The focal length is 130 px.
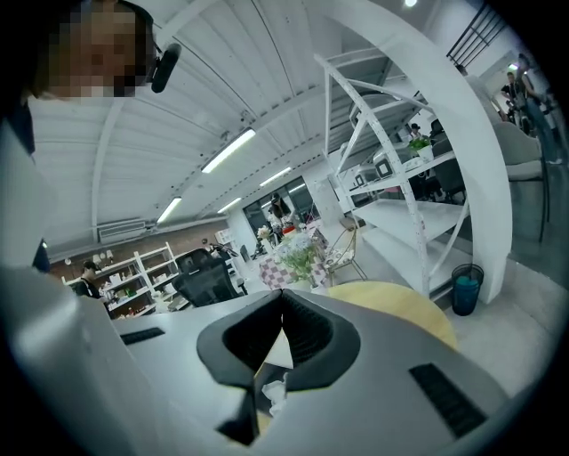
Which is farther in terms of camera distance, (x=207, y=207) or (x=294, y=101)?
(x=207, y=207)

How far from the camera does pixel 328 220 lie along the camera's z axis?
5.225 meters

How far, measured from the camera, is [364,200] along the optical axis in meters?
4.863

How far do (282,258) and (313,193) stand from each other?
5089 millimetres

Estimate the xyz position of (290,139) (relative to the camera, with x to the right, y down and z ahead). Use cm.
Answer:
(15.9, -225.1, 320.2)

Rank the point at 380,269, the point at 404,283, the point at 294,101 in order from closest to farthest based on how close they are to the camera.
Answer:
the point at 404,283 → the point at 380,269 → the point at 294,101

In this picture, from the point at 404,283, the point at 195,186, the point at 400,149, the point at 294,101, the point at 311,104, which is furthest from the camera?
the point at 195,186

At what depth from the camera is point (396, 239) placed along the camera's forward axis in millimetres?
1584

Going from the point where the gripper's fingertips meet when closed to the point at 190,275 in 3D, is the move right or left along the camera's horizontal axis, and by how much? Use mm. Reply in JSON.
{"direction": "left", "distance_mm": 783}

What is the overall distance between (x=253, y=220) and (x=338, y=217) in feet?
10.835

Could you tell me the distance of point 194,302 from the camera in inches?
39.73

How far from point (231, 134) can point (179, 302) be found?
4.461 metres

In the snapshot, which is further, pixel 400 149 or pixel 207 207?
pixel 207 207

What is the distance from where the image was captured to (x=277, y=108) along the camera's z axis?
1.930 metres

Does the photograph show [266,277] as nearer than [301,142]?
Yes

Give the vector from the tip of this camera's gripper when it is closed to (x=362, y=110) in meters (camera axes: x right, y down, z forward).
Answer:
(0.458, -0.711, 0.467)

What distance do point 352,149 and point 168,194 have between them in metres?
3.932

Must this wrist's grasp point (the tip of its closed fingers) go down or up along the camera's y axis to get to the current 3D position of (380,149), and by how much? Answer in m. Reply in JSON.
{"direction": "up", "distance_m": 0.709}

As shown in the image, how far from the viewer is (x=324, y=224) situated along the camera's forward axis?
528.7 centimetres

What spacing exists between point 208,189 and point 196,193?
0.396 metres

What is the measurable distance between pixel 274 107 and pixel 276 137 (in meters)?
0.966

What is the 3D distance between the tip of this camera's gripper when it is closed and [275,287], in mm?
1550

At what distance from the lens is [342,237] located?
3386mm

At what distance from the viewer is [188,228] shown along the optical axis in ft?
15.288

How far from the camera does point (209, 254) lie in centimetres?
113.1

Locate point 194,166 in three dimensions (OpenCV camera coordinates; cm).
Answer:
(-192.5, -123.5, 243.6)

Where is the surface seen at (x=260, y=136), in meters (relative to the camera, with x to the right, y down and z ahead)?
(-0.509, -1.924, 2.616)
